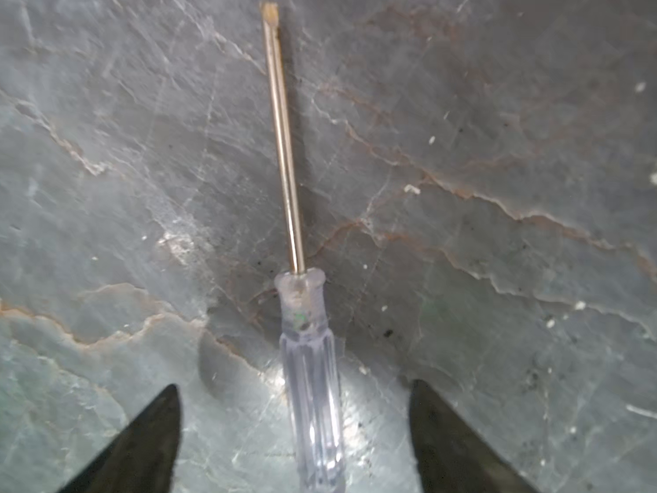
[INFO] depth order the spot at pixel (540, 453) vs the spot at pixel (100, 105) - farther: The spot at pixel (540, 453)
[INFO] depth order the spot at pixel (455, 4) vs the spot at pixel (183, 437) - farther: The spot at pixel (183, 437)
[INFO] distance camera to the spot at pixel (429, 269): 9.8 centimetres
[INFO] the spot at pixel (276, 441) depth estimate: 10.8 centimetres
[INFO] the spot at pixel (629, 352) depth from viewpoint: 10.2 centimetres
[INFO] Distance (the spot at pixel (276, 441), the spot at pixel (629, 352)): 11.7 centimetres
